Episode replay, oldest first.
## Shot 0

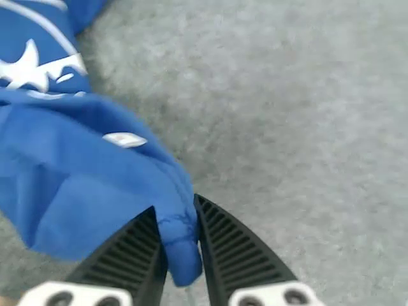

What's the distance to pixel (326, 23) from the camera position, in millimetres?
321 mm

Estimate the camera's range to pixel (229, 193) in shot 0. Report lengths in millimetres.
301 mm

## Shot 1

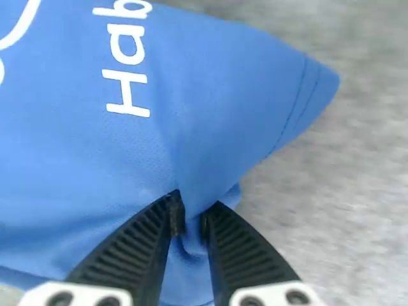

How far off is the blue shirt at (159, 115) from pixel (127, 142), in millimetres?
21 mm

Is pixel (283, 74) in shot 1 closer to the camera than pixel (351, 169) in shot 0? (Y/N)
Y

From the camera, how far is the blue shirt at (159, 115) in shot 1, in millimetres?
131 mm

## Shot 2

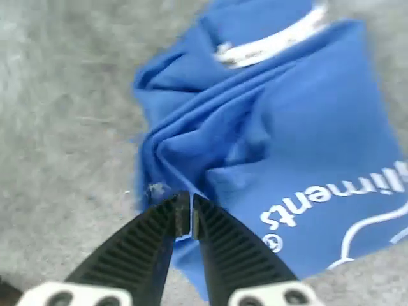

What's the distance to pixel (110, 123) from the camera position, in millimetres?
174 mm

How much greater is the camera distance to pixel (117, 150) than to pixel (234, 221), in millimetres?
72 mm

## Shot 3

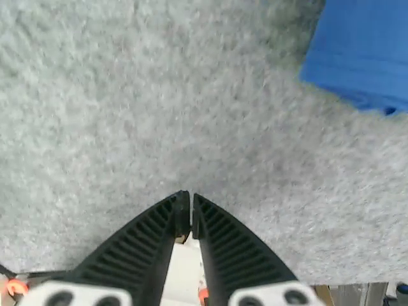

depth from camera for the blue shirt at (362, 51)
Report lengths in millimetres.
141 mm

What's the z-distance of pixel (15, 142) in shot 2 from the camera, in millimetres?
182 mm

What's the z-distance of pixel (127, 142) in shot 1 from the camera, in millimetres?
135 mm

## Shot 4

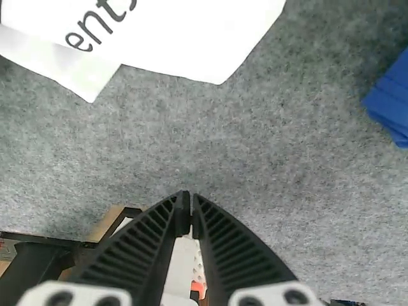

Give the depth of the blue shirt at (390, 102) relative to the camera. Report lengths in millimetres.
144 mm

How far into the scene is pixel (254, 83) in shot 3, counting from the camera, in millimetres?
182 mm

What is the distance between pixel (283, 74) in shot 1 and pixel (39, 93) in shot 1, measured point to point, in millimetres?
108 mm

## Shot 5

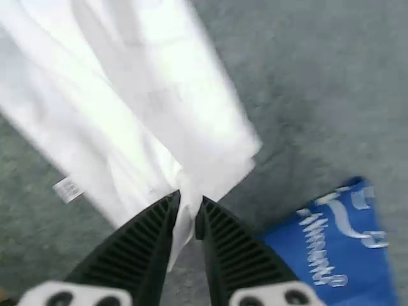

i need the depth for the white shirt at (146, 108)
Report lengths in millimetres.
191 mm

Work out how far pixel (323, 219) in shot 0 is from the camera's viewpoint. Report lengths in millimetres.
348 mm

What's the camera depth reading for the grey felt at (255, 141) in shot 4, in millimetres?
195 mm

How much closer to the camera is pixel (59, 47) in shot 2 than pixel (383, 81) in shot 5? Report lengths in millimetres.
122 mm

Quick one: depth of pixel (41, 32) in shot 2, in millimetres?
150 mm

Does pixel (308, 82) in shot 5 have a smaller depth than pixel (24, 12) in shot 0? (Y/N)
N

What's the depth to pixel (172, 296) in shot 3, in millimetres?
180 mm

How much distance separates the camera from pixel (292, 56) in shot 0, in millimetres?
309 mm

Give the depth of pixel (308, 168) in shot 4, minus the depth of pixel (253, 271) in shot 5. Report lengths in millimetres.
118 mm

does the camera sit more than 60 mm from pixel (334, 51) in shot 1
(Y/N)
Y

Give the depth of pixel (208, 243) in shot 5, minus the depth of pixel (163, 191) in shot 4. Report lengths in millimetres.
-121 mm

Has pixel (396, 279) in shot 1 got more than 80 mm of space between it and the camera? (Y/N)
Y

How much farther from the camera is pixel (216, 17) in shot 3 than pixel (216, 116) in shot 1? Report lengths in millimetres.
37 mm

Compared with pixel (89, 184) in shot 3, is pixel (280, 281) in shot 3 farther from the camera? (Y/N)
N

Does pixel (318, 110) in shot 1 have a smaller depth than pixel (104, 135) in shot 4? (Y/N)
Y

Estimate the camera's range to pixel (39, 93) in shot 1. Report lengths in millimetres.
129 mm

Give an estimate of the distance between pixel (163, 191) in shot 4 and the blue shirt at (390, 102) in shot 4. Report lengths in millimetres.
159 mm

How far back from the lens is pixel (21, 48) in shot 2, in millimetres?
154 mm

